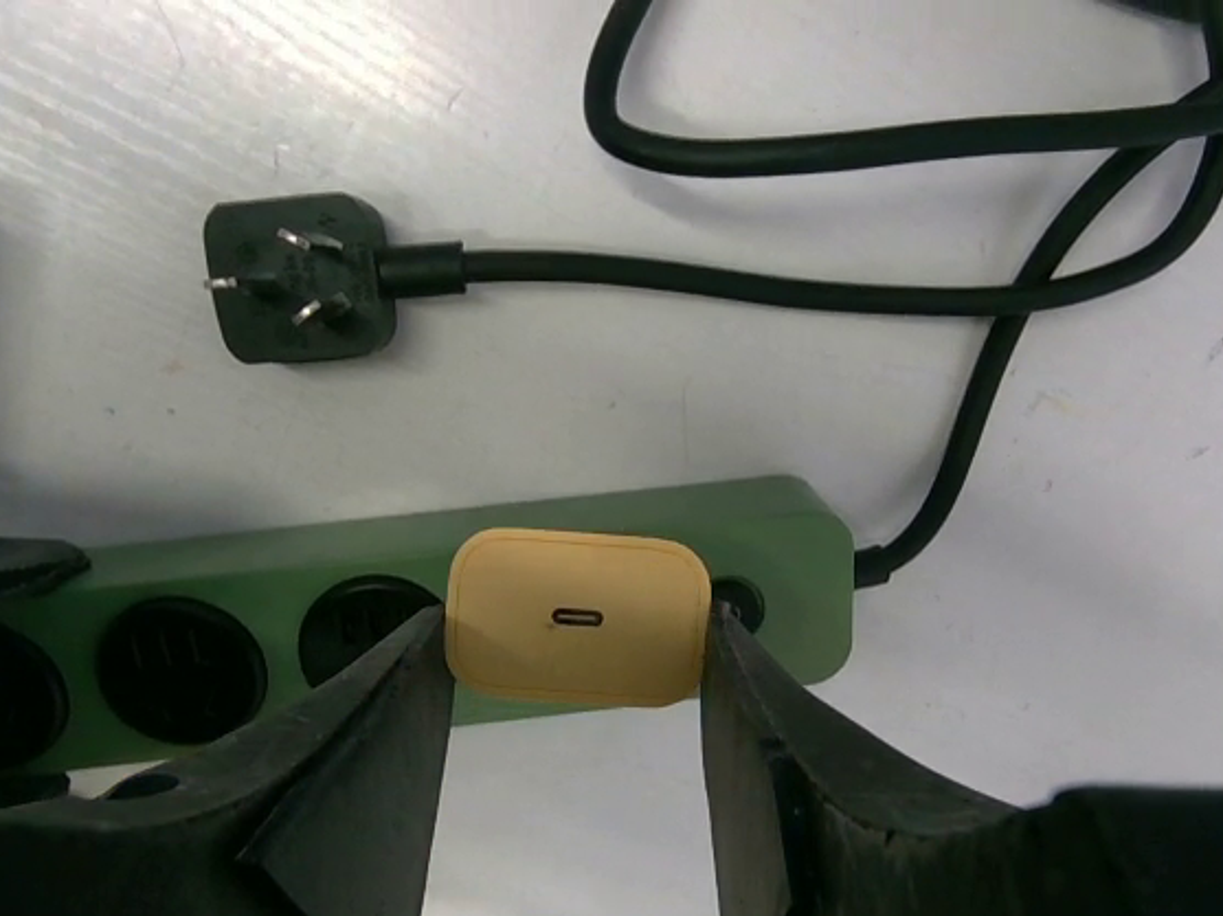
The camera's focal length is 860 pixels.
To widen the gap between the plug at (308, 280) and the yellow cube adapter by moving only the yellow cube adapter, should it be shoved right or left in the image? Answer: right
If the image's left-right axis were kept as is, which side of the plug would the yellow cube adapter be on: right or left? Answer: right
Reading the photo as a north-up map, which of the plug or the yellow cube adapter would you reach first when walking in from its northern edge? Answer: the plug
